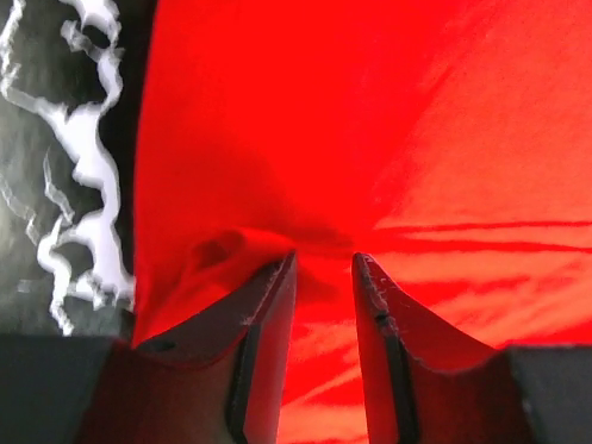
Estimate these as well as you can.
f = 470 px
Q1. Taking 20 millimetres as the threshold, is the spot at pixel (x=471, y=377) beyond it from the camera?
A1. Yes

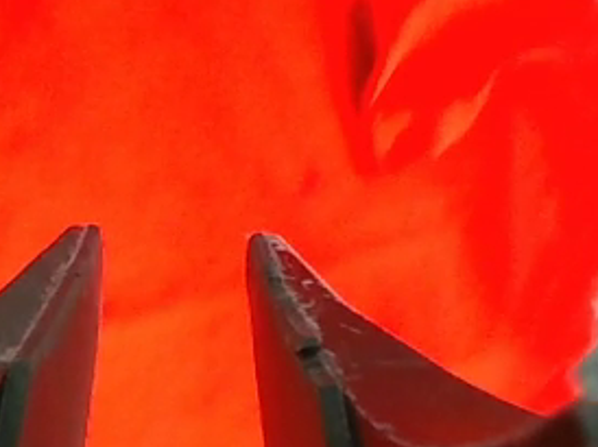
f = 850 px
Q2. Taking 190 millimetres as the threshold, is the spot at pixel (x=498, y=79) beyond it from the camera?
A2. Yes

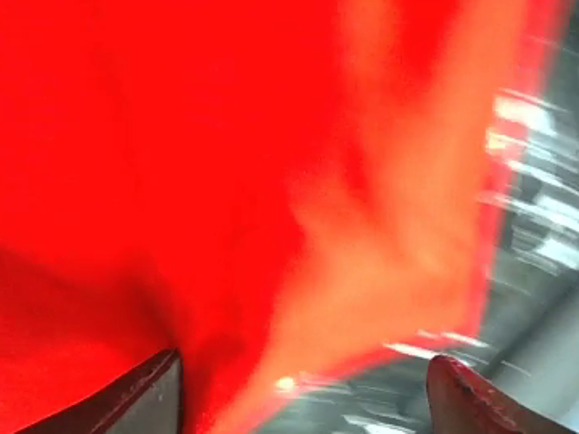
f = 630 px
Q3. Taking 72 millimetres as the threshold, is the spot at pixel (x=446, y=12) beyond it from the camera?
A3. Yes

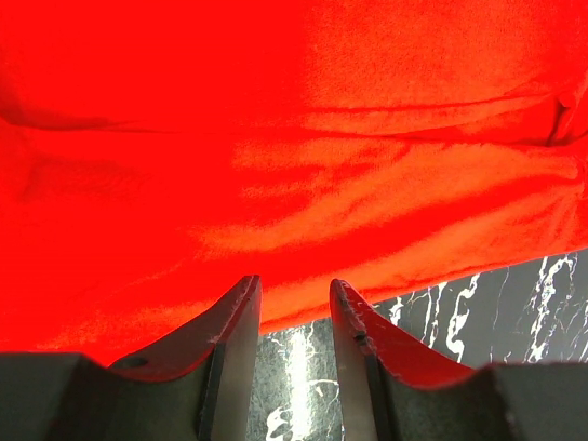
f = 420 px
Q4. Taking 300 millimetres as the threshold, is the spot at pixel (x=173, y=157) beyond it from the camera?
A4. No

